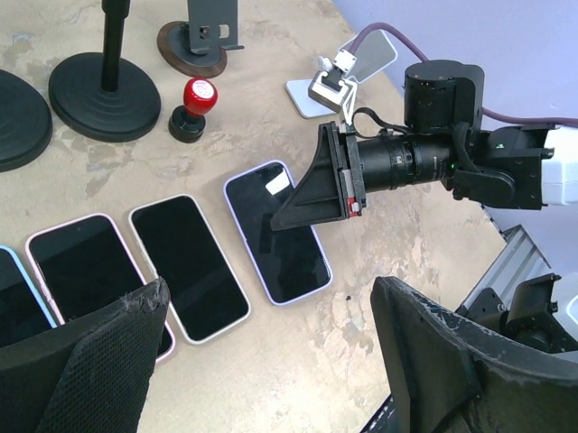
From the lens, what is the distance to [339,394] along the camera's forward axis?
1.395 feet

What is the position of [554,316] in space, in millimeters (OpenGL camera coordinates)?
(292, -110, -414)

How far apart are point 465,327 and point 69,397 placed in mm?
92

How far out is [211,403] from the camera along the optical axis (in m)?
0.362

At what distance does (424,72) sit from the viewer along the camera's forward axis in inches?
13.97

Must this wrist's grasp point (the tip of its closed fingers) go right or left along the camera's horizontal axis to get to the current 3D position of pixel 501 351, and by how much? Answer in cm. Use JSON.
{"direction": "right", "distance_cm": 4.8}

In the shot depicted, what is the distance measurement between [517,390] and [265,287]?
1.238 ft

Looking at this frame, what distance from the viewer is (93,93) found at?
41.3 cm

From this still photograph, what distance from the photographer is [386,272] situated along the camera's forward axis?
53.1 cm

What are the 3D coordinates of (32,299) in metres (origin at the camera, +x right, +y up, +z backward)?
(-0.210, -0.068, -0.320)

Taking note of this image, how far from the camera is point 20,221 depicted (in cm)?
35.0

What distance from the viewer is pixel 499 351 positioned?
0.078 m

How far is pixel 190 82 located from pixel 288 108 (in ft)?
0.632

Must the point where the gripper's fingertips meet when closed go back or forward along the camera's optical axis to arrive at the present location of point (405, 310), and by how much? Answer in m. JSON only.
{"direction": "back", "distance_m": 0.028}

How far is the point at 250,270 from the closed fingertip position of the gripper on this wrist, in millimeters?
293

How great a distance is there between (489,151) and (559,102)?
35.7cm

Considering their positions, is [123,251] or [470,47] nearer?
[123,251]

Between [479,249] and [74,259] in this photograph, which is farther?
[479,249]

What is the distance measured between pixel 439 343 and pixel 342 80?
0.349 meters

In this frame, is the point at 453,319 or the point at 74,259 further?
the point at 74,259

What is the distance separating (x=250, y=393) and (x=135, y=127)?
0.305 meters

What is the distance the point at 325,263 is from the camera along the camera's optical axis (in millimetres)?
475

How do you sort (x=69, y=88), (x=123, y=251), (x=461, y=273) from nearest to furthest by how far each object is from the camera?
(x=123, y=251)
(x=69, y=88)
(x=461, y=273)

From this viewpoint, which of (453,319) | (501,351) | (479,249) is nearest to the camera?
(501,351)

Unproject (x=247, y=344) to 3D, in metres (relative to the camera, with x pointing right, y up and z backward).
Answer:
(-0.042, -0.132, -0.401)

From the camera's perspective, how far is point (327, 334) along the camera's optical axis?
0.449 metres

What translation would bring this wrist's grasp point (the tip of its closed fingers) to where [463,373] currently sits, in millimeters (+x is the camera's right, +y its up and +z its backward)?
(41, -7, 68)
